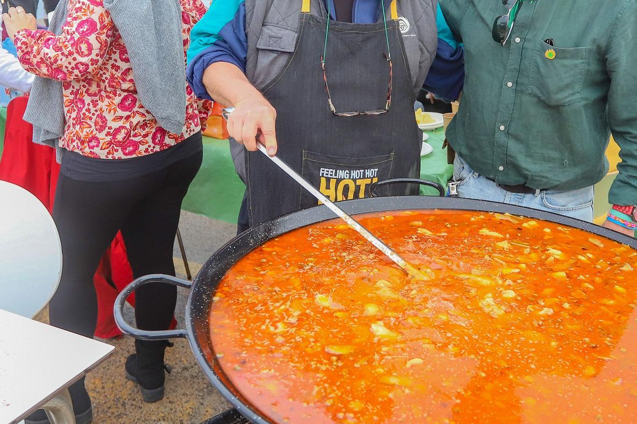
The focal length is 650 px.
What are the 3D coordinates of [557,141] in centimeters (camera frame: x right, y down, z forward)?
(80, -24, 213)

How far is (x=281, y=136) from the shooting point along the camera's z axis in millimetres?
2278

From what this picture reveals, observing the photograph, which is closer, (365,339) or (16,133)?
(365,339)

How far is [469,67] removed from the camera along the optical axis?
226 centimetres

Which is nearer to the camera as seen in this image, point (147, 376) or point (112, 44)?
point (112, 44)

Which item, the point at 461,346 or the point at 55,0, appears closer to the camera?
the point at 461,346

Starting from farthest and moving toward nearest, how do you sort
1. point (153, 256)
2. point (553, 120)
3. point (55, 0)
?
1. point (55, 0)
2. point (153, 256)
3. point (553, 120)

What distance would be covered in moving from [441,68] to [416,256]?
96 cm

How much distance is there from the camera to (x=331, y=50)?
219 centimetres

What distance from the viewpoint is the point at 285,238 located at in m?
1.86

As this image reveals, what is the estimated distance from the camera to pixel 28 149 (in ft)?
10.9

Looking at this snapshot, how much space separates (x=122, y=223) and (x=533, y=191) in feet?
5.35

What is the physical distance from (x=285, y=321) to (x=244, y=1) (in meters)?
1.24

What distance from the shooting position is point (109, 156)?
8.13 ft

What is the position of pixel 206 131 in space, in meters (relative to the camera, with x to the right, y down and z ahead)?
(-0.65, -0.47, 3.77)

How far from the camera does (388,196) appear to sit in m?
2.19

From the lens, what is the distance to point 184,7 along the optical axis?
2690 millimetres

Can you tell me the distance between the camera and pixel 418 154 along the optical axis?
2.46 m

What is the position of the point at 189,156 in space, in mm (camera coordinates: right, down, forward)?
(-544, -238, 2764)

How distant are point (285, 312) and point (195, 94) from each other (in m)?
1.40

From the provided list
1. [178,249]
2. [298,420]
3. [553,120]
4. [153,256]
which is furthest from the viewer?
[178,249]

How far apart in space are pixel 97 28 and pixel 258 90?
2.05ft

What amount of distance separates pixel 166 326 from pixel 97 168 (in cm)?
89
